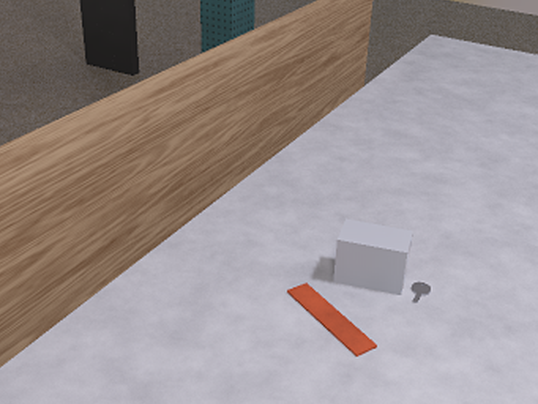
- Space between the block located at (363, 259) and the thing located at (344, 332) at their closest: 4 centimeters
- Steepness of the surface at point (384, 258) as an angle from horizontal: 89°
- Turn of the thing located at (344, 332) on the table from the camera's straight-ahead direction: 34°
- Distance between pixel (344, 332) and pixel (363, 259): 12 centimeters
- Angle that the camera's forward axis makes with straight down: 60°
